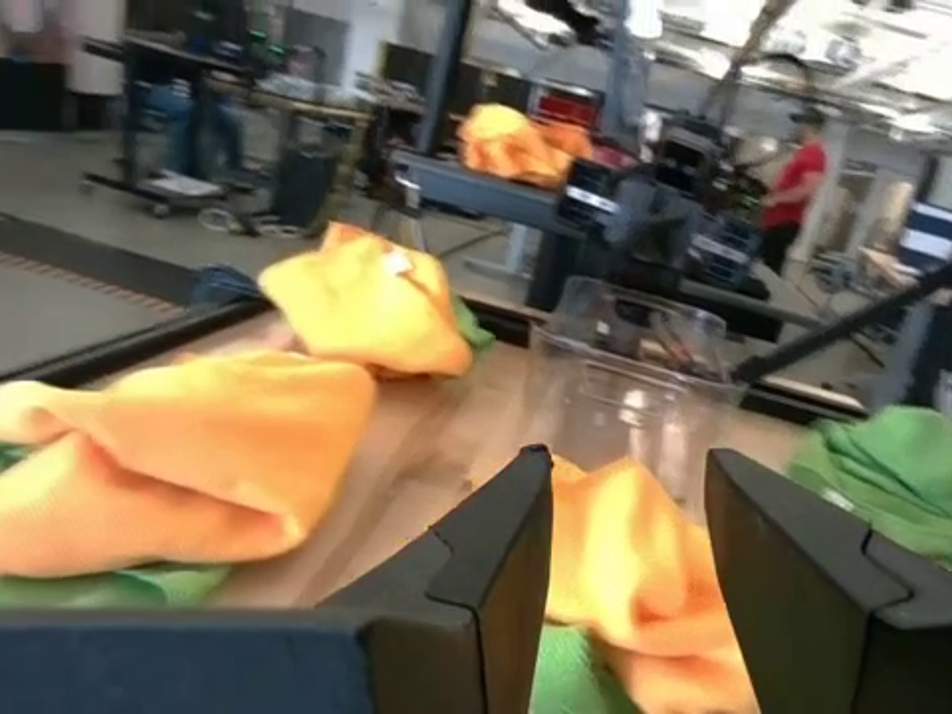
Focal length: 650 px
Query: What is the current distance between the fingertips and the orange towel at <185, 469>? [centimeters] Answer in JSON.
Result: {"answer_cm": 28.1}
